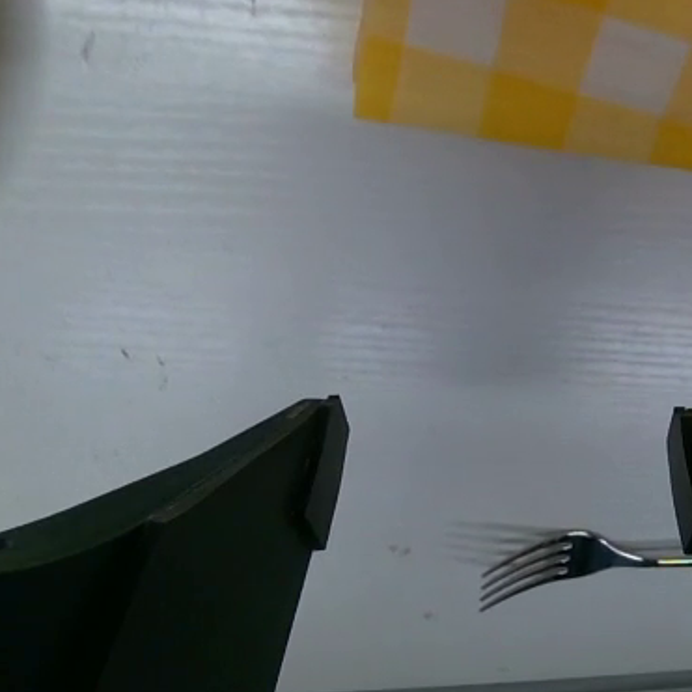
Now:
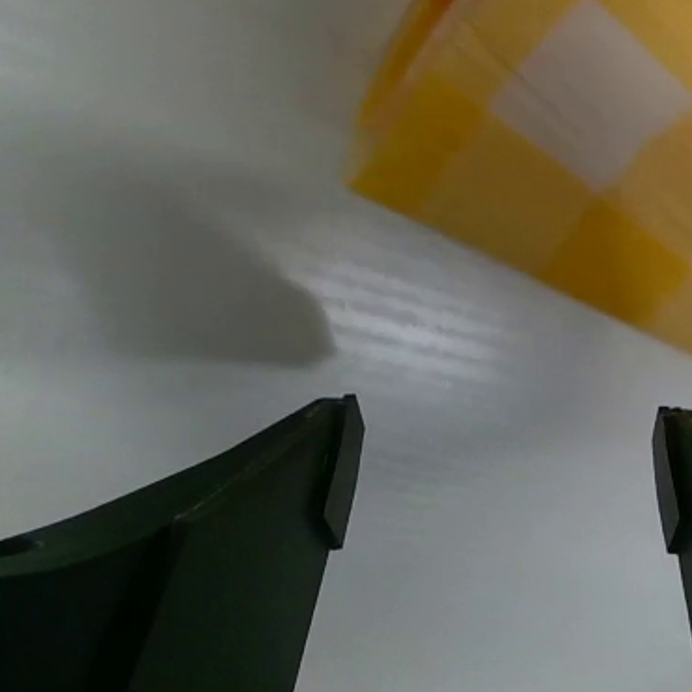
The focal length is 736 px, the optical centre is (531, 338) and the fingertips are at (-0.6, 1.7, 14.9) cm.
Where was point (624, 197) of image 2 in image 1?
[505, 70]
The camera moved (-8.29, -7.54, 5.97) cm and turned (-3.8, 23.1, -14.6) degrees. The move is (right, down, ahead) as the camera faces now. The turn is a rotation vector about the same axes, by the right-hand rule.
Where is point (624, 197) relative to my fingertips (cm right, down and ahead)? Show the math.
Match in image 1: (505, 70)
Lens distortion: small
With the camera's turn undone = (505, 70) rotated by (3.8, -23.1, 14.6) degrees = (272, -50)
Shift in x = 272 − 624 = -352 px
Pixels from centre = 272 − 531 = -259 px
Depth = (focal length × move right − pixels from centre × move ahead) / shift = (736 × (-8.29) − (-259) × 5.97) / (-352) = (-6101.44 − (-1546.23)) / (-352) = -4555.21 / (-352) = 12.9 cm
Right of the camera = (x − centre x) × depth / focal length = (624 − 531) × 12.9 / 736 = 1.6 cm
Down from the camera = (y − centre y) × depth / focal length = (197 − 338) × 12.9 / 736 = -2.5 cm
Offset = (right, down, depth) − fingertips = (1.6, -2.5, 12.9) − (-0.6, 1.7, 14.9) = (2.2, -4.2, -2.0) cm
Is that point where the fingertips would close? no
